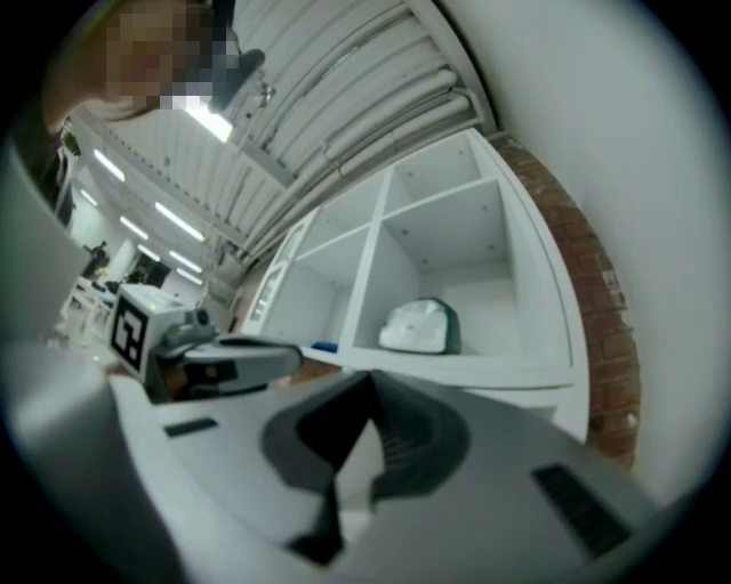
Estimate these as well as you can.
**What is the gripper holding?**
Nothing that can be clearly seen.

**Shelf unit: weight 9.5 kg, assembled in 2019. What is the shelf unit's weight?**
The shelf unit weighs 9.5 kg.

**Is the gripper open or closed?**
The gripper looks partly open, with a gap between its jaws.

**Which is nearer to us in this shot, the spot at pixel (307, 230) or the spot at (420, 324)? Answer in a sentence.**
Of the two, the spot at pixel (307, 230) and the spot at (420, 324), the one nearest the camera is the spot at (420, 324).

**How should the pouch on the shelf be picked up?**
Gently, gripping it around its sides.

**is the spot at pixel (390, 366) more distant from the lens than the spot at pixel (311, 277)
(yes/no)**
no

